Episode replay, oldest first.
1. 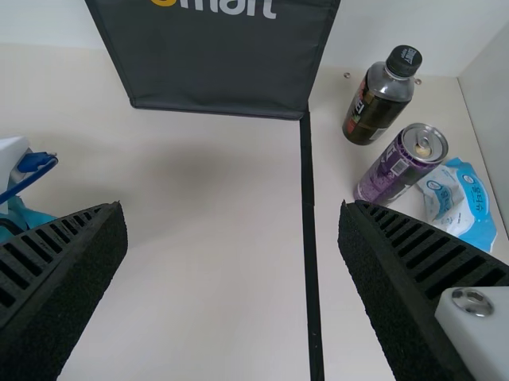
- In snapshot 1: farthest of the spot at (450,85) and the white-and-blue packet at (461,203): spot at (450,85)
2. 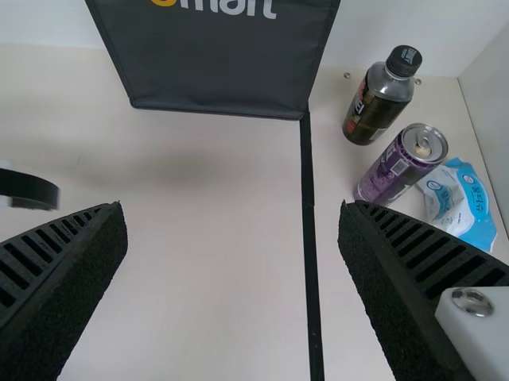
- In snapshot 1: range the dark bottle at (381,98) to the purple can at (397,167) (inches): 4.6
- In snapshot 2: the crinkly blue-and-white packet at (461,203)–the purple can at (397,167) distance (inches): 4.9
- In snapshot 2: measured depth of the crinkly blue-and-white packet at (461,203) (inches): 16.4
